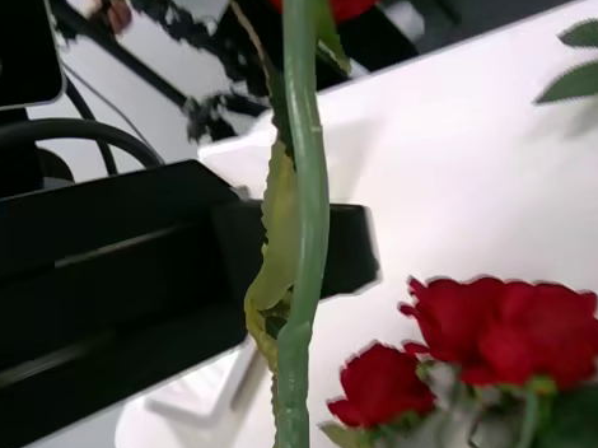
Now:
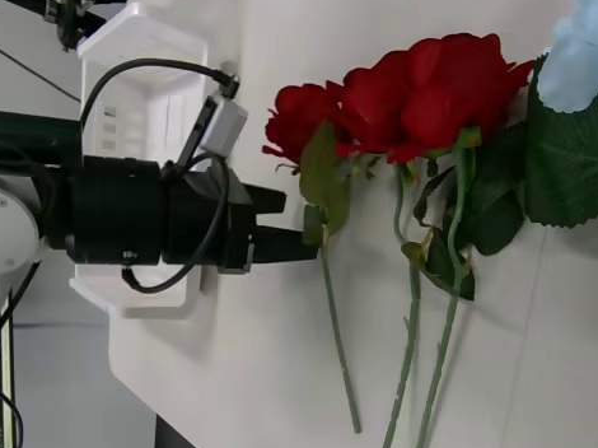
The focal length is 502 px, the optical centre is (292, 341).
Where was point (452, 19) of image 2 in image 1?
[563, 256]
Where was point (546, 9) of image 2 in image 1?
out of view
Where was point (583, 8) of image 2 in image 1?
out of view
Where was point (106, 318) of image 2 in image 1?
hidden
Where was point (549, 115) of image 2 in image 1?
out of view
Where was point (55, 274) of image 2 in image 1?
hidden
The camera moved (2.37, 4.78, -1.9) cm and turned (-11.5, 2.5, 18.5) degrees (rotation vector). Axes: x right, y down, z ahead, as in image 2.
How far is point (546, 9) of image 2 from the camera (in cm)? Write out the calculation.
Same point in image 1: out of view, so can't triangulate
Estimated depth ≈ 31.3 cm
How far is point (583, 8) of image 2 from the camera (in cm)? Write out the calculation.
Same point in image 1: out of view, so can't triangulate
Estimated depth ≈ 22.6 cm
